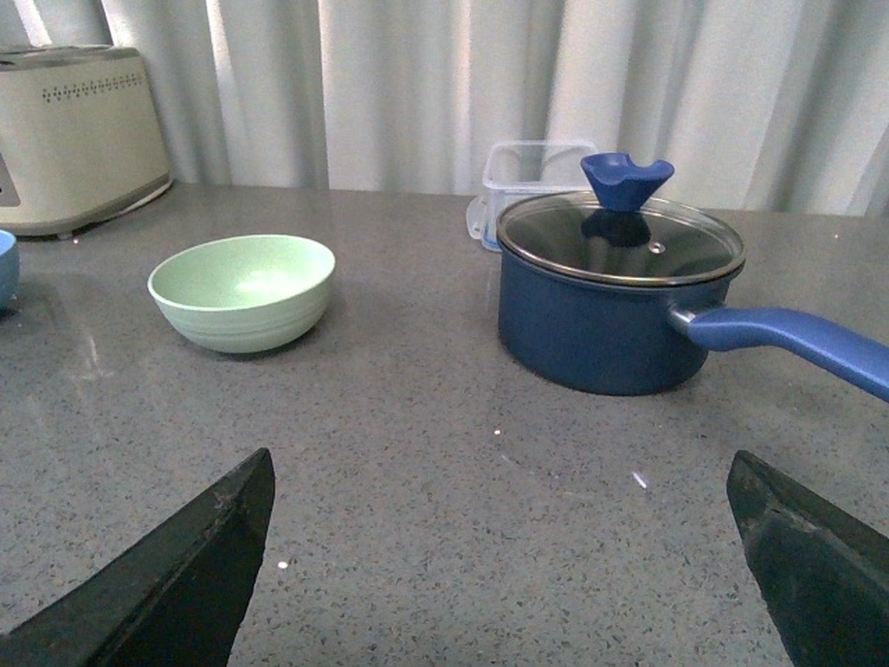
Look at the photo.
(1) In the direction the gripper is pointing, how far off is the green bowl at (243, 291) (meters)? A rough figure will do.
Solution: 0.36m
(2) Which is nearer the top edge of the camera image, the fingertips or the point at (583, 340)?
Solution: The point at (583, 340)
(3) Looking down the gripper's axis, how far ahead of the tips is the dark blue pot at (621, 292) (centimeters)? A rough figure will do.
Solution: 23cm
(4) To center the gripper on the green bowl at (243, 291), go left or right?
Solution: Left
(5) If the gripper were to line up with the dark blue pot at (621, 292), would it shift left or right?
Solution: Right
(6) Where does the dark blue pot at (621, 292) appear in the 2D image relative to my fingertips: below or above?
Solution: Above
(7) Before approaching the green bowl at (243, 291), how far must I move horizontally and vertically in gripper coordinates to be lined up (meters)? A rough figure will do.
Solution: 0.18m to the left, 0.13m down
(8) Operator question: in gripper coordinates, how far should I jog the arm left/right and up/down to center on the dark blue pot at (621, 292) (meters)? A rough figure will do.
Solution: 0.10m to the right, 0.07m down
